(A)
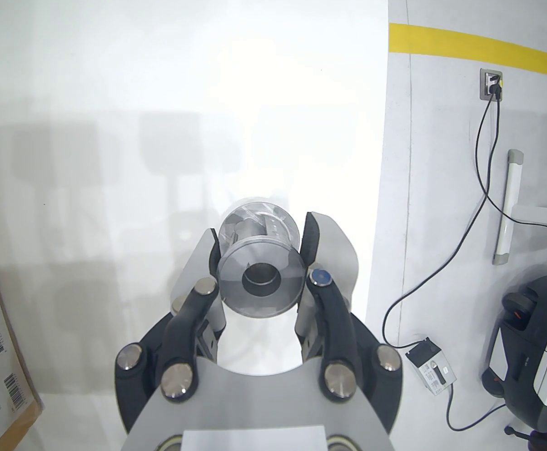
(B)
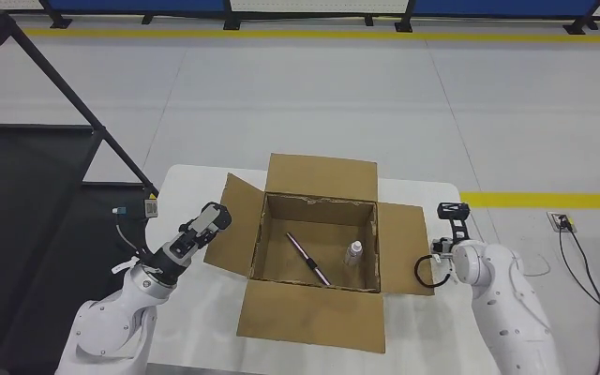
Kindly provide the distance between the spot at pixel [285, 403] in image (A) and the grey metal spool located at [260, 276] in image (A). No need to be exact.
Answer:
approx. 5 centimeters
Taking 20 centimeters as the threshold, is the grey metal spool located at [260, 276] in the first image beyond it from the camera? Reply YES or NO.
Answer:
NO
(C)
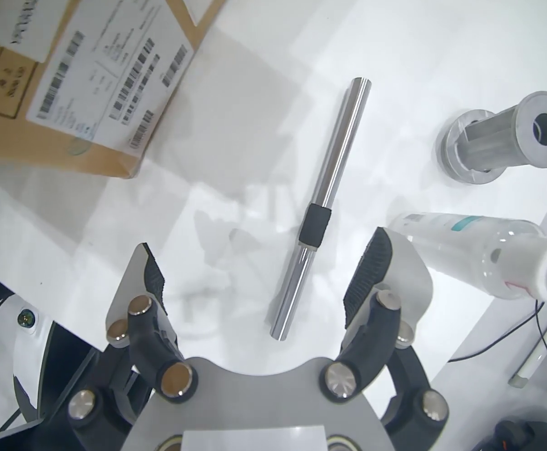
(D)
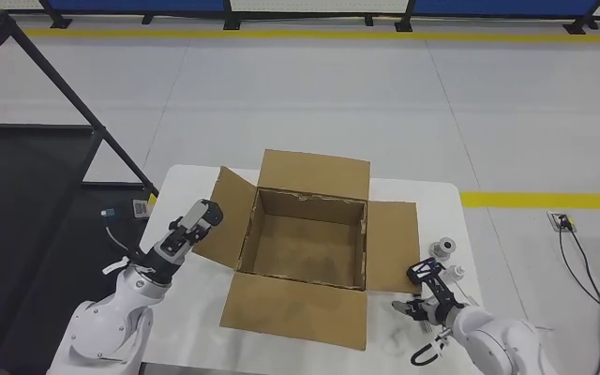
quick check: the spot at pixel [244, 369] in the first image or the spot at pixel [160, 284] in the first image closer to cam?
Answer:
the spot at pixel [160, 284] in the first image
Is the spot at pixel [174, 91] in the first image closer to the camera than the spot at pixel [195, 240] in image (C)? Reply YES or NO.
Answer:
YES
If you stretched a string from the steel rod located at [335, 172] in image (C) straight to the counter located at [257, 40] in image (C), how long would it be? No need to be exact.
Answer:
approx. 13 centimeters
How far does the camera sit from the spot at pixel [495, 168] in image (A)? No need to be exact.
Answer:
approx. 82 centimeters
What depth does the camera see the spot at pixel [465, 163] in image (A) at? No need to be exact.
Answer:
approx. 80 centimeters
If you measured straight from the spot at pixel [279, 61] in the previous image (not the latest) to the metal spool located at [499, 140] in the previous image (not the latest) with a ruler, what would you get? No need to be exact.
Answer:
approx. 17 centimeters
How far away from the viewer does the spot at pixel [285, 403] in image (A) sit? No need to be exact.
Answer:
approx. 6 centimeters
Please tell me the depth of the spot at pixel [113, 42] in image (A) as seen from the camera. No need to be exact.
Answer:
approx. 13 centimeters
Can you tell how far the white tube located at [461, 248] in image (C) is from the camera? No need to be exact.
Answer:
approx. 11 centimeters
